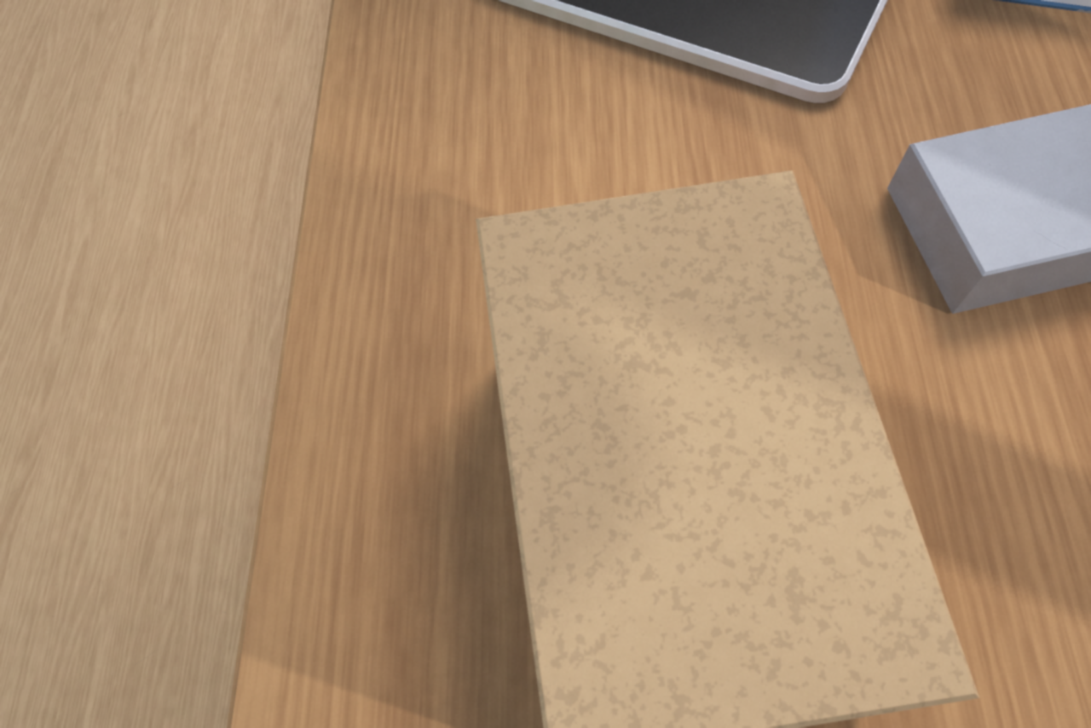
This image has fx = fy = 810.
(1) Kindly provide the distance between point (513, 111) and the box seen at (704, 470).
Solution: 17.5 cm
(2) Report the depth value at the box seen at (704, 470).
Solution: 15.2 cm
(3) Which sits closer to the camera, point (684, 254) or point (553, 567), in this frame?
Solution: point (553, 567)
(4) Quick one: depth of point (513, 111)?
Solution: 28.3 cm
(5) From where this photo was taken, how far away is point (657, 635)?
Solution: 14.0 cm
(6) How much distance lies between point (657, 635) and point (574, 314), point to point?
Solution: 6.5 cm
(7) Which one is deeper in the image, point (1083, 137) or point (670, 507)?
Solution: point (1083, 137)
